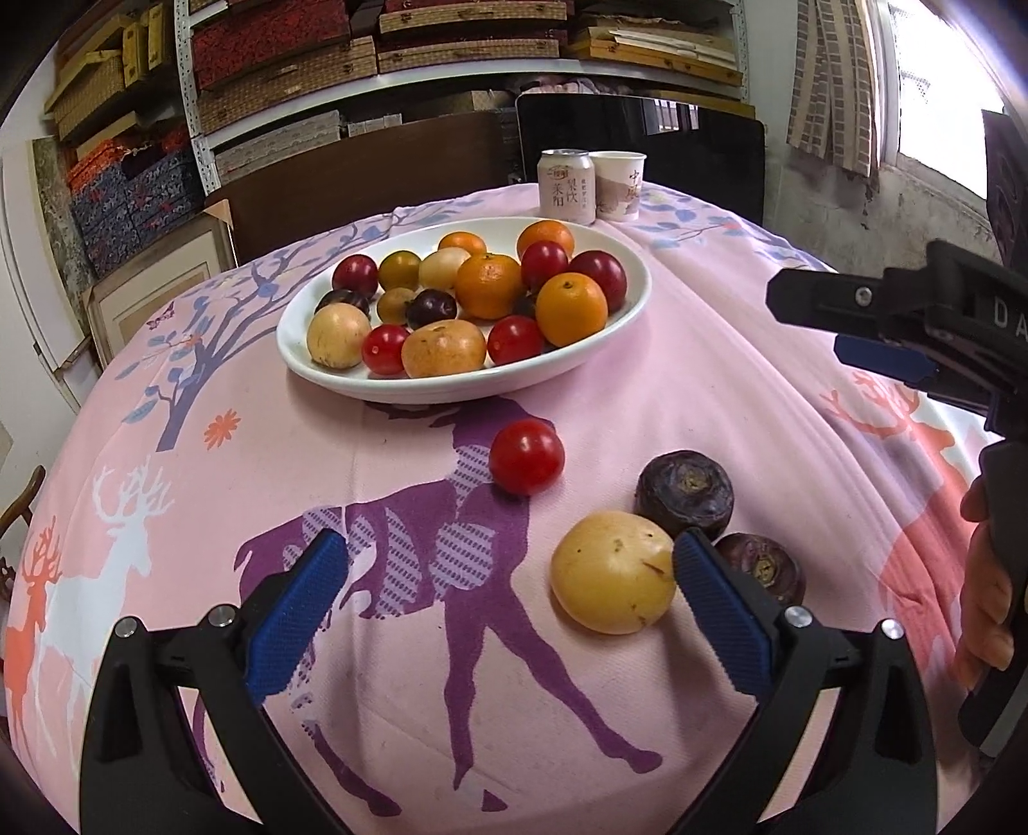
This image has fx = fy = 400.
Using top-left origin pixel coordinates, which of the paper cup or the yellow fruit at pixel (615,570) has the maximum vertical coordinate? the yellow fruit
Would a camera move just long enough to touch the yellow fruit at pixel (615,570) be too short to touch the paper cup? yes
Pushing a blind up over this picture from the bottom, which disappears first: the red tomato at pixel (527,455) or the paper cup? the red tomato
